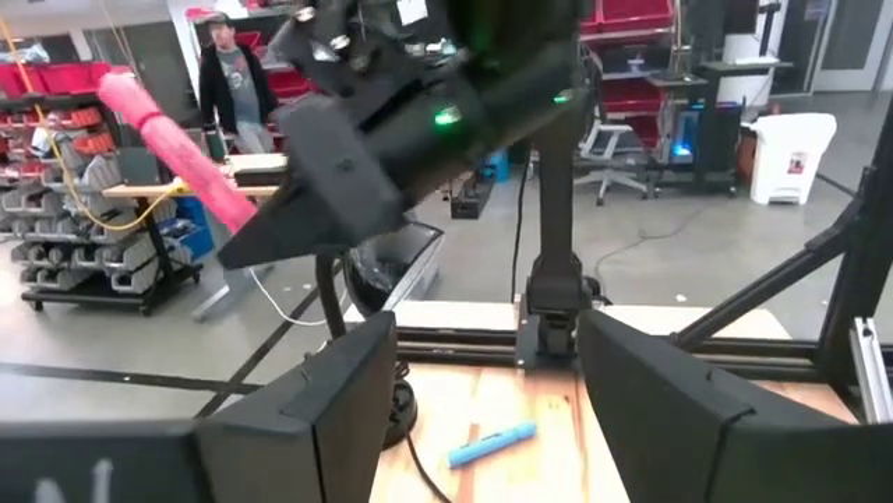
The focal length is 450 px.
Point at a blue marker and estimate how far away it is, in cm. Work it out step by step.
Pixel: (504, 439)
Endpoints: (450, 461), (535, 425)
Apparent size = √((535 - 450)² + (461 - 425)²) = 92 px
True size ≈ 11.5 cm
Distance = focal length × true size / apparent size = 450 × 11.5 / 92 = 56.2 cm
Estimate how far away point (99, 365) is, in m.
2.26
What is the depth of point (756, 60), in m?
3.33
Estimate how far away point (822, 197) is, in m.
3.45
